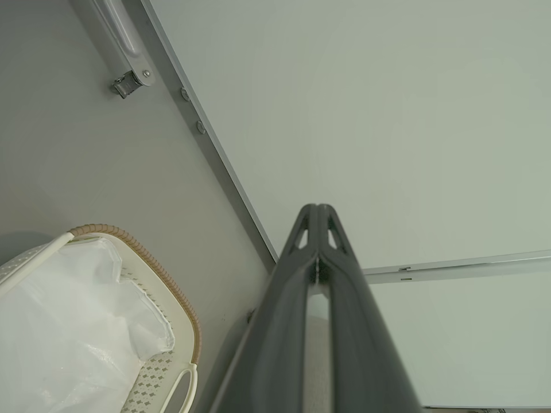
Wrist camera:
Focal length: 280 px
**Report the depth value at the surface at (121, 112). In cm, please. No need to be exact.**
61 cm

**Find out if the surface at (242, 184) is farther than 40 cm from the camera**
yes

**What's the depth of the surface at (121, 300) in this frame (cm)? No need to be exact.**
47 cm

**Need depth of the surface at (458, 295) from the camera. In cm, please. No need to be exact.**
84 cm

